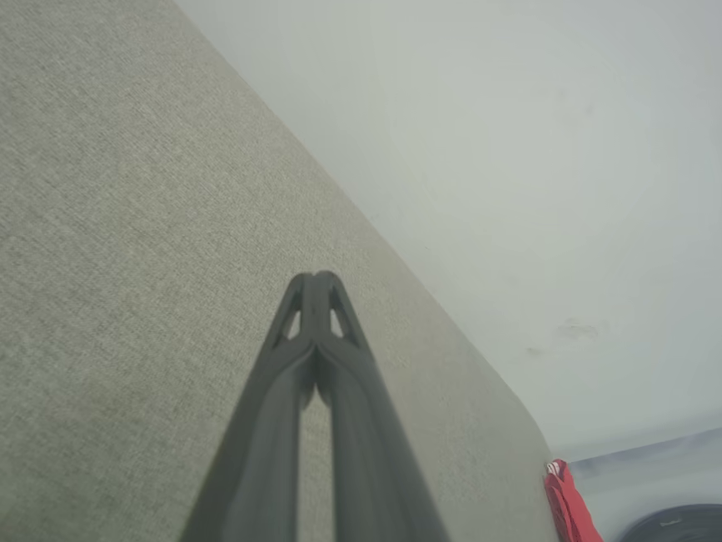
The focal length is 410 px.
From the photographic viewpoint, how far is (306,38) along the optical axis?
1.771 ft

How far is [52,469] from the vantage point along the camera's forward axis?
132 mm

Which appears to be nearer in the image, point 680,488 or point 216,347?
point 216,347

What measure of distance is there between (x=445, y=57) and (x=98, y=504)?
0.598 meters

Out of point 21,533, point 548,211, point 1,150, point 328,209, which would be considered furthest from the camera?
point 548,211

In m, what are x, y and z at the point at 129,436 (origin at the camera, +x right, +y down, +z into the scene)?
(-0.092, 0.066, 0.156)

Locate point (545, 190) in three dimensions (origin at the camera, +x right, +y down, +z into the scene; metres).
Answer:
(0.298, -0.131, 0.675)

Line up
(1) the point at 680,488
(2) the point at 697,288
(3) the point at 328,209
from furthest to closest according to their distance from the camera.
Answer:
(1) the point at 680,488
(2) the point at 697,288
(3) the point at 328,209

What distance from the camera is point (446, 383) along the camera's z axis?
0.418 meters

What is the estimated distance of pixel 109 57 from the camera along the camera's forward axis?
9.10 inches

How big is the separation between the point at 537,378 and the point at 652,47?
699 mm

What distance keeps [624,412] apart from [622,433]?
0.104 metres

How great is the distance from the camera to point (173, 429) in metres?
0.171

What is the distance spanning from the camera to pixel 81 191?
178mm

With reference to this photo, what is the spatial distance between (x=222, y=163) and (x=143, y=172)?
0.233 feet

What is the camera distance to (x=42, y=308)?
146mm

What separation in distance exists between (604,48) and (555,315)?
1.628ft

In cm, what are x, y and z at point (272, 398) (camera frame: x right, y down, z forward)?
(-1.5, 2.2, 7.0)

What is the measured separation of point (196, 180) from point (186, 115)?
59 mm

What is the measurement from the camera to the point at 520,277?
31.08 inches

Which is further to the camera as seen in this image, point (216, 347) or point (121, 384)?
point (216, 347)

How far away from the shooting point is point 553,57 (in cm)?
55.0

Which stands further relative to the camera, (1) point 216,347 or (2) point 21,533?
(1) point 216,347
